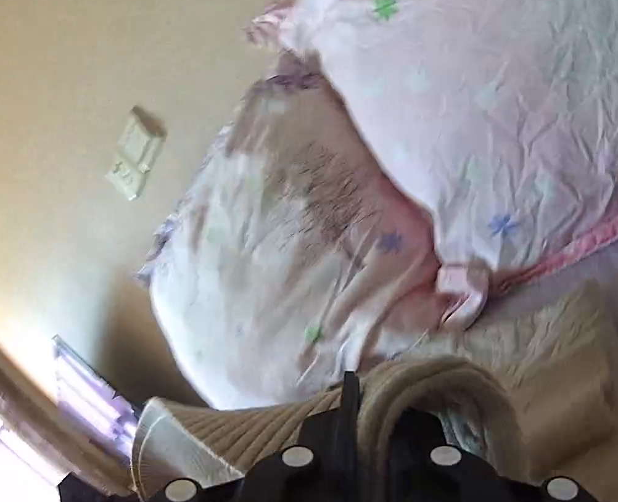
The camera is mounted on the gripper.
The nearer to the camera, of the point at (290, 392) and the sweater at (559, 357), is the sweater at (559, 357).
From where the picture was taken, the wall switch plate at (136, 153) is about 62.2 centimetres away.
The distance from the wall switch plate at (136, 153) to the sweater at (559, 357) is 68.3 centimetres.
